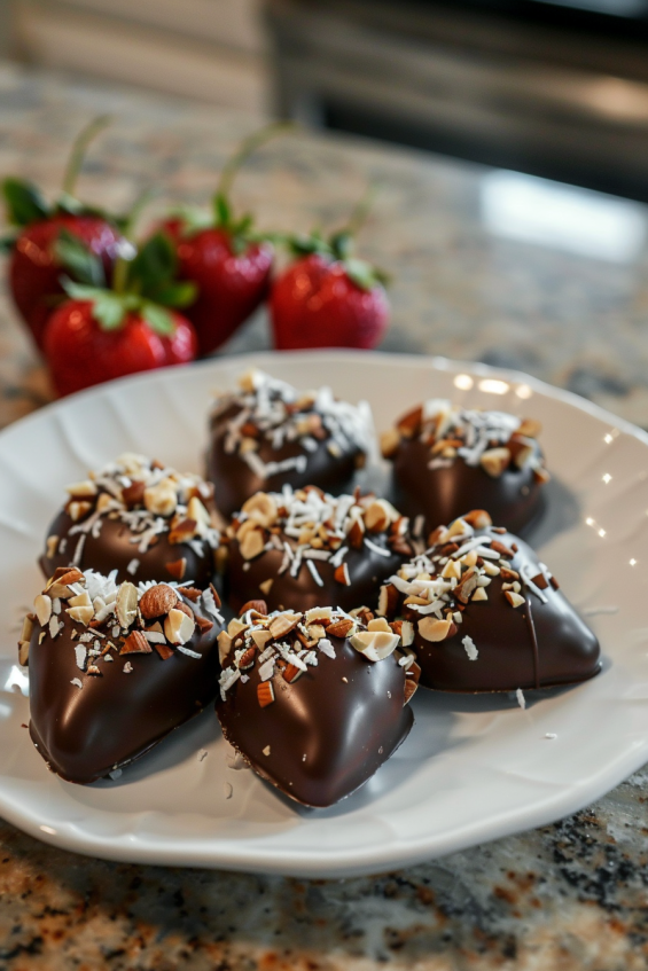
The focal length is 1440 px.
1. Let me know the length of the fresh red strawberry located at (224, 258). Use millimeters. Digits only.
61
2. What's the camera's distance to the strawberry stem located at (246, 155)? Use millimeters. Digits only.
456
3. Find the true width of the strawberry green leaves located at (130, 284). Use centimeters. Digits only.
3.7
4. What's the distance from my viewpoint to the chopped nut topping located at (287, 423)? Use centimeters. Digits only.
34.6
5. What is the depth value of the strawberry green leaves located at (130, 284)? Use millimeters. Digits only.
392
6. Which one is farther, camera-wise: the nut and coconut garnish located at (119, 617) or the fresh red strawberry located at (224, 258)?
fresh red strawberry
